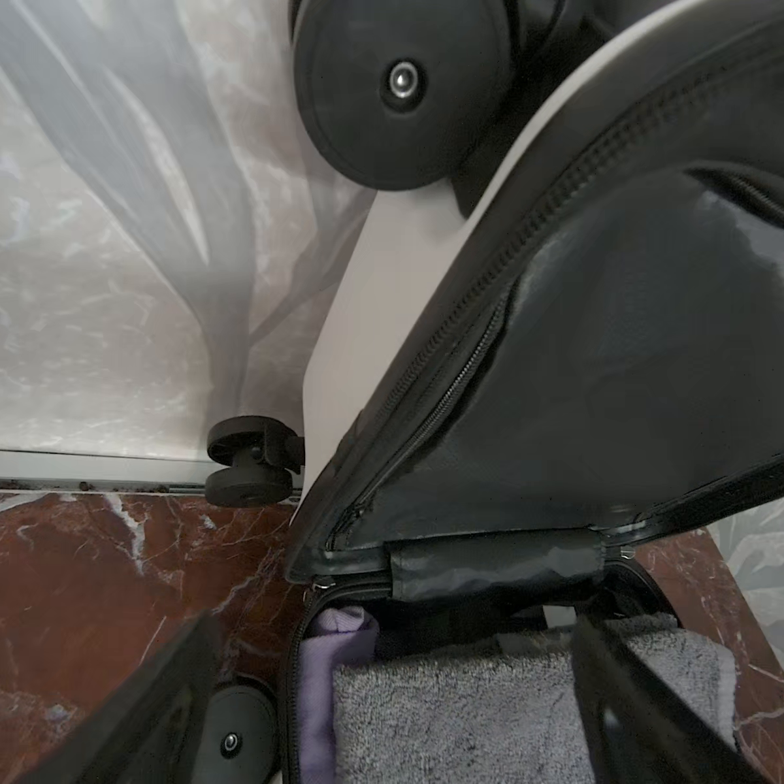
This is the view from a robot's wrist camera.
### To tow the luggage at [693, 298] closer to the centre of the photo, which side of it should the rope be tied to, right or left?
Left

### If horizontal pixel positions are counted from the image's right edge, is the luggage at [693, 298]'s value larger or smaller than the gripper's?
Smaller

